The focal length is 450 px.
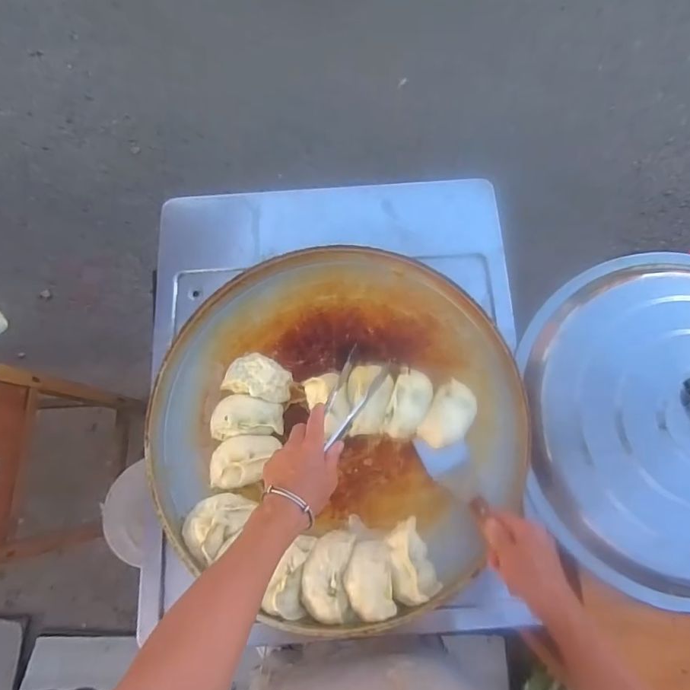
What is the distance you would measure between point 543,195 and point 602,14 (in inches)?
36.80

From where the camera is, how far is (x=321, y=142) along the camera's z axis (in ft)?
5.642

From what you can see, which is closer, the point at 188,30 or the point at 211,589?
the point at 211,589

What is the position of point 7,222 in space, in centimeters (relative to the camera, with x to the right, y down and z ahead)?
(-120.1, -43.6, 167.3)

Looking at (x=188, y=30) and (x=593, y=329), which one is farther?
(x=188, y=30)

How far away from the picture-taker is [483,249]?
2.612ft

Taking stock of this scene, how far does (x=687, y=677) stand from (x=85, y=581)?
1490mm

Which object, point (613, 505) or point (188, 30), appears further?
point (188, 30)

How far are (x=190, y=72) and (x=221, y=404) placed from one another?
161.3cm

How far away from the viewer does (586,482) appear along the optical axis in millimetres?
662

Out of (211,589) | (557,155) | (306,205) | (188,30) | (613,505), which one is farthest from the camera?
(188,30)

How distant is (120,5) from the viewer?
6.135ft

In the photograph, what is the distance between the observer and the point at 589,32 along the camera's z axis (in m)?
1.835

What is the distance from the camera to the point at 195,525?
0.635m

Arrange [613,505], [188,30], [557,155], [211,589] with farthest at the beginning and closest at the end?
[188,30] > [557,155] > [613,505] > [211,589]

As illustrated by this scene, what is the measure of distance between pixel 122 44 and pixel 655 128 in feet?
6.806

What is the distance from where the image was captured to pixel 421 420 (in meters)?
0.662

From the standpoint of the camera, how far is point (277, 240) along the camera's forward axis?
84.3 centimetres

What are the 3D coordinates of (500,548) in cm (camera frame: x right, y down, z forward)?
(18.1, 23.7, 50.8)

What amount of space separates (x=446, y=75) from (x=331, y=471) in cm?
182.8

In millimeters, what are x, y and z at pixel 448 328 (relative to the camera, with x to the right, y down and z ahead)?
(171, -27, 728)

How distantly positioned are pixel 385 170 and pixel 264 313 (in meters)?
1.186

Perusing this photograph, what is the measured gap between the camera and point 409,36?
1860mm
